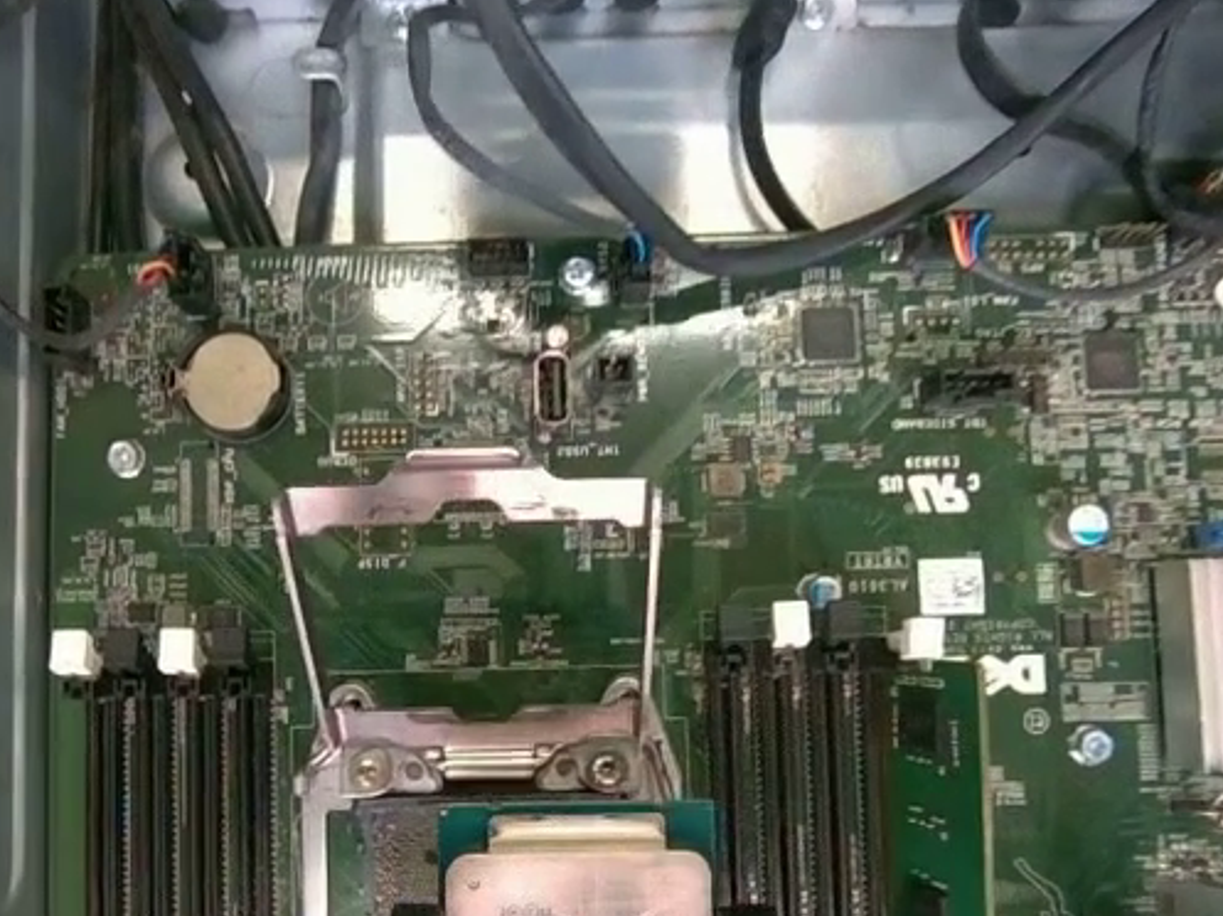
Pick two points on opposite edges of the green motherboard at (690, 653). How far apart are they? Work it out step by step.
True span ~ 20.8 cm
Opposite edges: (104, 653), (1160, 653)
Apparent span = 1160 - 104 = 1056 px
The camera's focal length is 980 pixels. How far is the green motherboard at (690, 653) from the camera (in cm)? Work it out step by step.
Depth = focal length * true span / apparent span = 980 * 20.8 / 1056 = 19.3 cm
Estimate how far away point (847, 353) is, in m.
0.20
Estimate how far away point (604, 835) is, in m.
0.16
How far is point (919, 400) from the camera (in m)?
0.20
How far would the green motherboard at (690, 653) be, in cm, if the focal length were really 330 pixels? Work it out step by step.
Depth = focal length * true span / apparent span = 330 * 20.8 / 1056 = 6.5 cm
